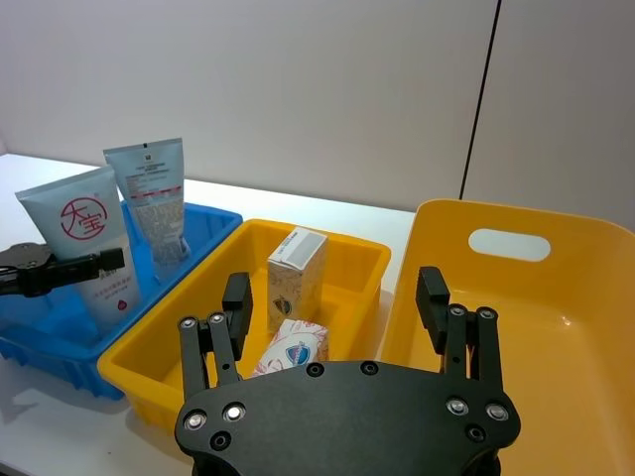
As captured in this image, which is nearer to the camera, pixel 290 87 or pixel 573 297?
pixel 573 297

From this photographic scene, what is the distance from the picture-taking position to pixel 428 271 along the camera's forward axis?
17.4 cm

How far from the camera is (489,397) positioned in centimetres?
11.0

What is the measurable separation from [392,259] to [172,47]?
1.499 feet

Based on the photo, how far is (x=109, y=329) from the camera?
0.393 metres

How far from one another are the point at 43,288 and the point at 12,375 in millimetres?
135

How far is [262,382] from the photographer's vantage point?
0.119m

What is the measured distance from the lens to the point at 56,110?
0.733 metres

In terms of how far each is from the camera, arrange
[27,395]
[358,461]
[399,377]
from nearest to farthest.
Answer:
[358,461], [399,377], [27,395]

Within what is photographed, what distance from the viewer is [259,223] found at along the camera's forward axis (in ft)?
1.496

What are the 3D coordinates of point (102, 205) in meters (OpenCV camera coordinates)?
(-0.189, -0.027, 0.338)

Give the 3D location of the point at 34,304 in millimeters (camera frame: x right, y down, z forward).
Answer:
(-316, 76, 427)

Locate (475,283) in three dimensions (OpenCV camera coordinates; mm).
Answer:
(175, 52, 435)

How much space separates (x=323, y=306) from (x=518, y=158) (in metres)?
0.327

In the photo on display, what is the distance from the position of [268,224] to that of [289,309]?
0.442ft

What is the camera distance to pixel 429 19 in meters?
0.460

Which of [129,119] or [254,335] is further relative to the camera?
[129,119]

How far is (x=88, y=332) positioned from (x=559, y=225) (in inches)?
19.67

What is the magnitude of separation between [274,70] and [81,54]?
0.348 metres

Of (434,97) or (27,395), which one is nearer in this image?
(27,395)

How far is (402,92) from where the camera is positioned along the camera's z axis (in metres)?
0.521

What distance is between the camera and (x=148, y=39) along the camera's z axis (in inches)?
23.24

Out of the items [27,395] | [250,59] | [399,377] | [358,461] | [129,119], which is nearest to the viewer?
[358,461]
